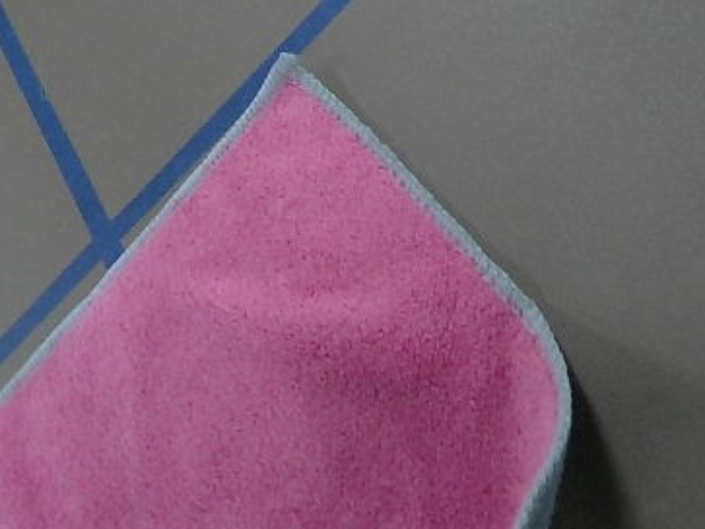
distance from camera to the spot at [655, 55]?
24.1 cm
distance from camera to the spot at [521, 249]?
25.1 cm
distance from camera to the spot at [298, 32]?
31.6 cm
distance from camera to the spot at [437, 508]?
24.4 cm
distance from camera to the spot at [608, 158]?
24.2 cm
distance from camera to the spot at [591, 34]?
25.3 cm
